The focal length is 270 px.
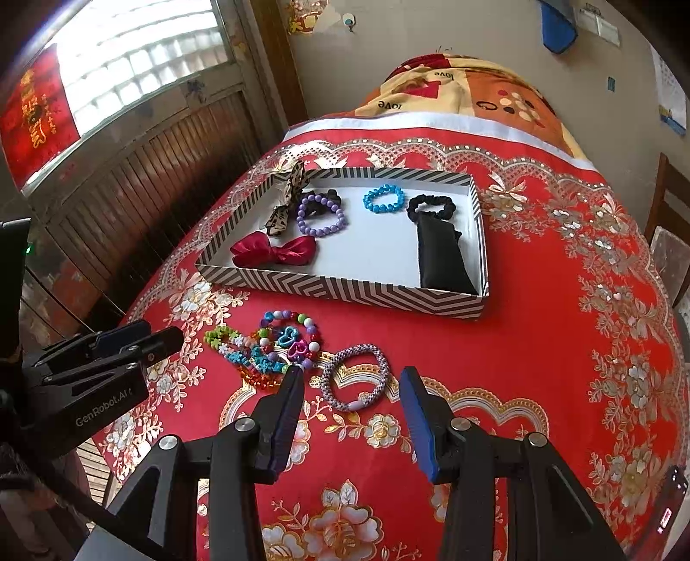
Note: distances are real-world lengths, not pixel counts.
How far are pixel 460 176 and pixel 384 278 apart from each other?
204mm

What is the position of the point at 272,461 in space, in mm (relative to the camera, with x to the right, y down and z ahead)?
(-22, 46, 68)

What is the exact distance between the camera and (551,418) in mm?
159

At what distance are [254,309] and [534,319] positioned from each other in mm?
293

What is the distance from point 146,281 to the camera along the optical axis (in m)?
0.461

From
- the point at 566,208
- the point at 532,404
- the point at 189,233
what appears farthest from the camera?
the point at 189,233

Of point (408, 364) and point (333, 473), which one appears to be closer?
point (333, 473)

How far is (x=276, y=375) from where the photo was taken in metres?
0.225

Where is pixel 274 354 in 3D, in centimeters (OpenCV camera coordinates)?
(-6.6, 4.4, 23.5)

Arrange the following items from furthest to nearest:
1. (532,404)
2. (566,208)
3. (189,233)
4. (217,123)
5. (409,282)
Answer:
(217,123)
(189,233)
(566,208)
(409,282)
(532,404)

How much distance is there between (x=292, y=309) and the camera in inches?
10.71

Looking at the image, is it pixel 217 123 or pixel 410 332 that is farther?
pixel 217 123

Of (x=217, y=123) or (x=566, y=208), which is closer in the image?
(x=566, y=208)

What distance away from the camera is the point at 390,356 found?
0.223 m

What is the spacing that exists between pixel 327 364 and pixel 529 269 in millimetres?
243

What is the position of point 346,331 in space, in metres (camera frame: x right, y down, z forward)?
(-0.001, 0.023, 0.246)

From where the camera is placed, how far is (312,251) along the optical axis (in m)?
0.305

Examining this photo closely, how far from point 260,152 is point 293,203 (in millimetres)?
496

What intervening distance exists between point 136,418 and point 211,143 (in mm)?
634

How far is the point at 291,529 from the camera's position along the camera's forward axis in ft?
0.484

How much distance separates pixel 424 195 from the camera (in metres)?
0.329

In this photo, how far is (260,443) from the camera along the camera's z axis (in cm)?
7.3

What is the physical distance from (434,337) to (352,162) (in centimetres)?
35.9
